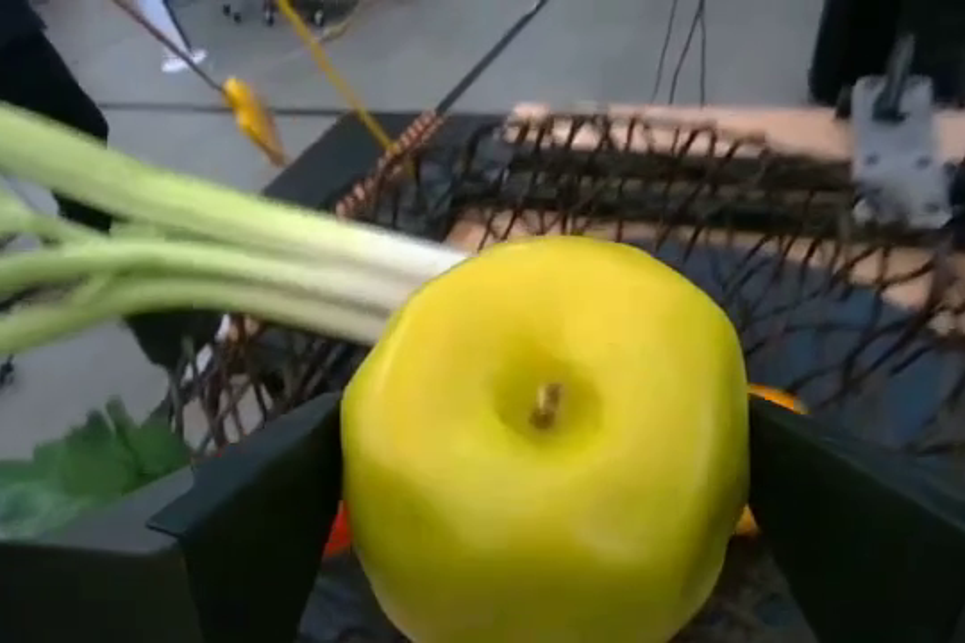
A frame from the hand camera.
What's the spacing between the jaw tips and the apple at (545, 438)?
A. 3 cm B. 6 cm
A
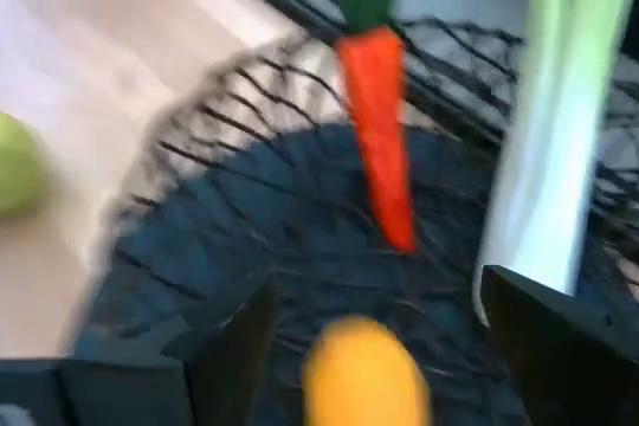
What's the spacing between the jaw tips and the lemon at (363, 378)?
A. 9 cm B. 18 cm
A
